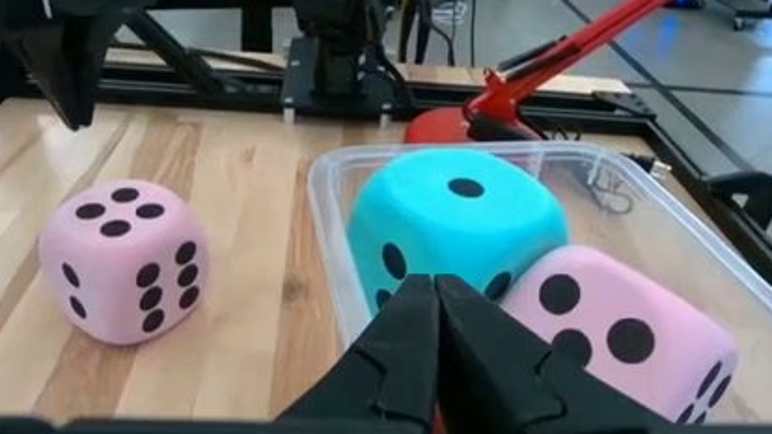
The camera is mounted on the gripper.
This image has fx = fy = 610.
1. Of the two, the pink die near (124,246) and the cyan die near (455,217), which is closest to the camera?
the cyan die
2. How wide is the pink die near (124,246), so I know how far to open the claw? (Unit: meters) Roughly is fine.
0.10 metres
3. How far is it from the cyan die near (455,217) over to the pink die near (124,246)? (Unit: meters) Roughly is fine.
0.20 metres
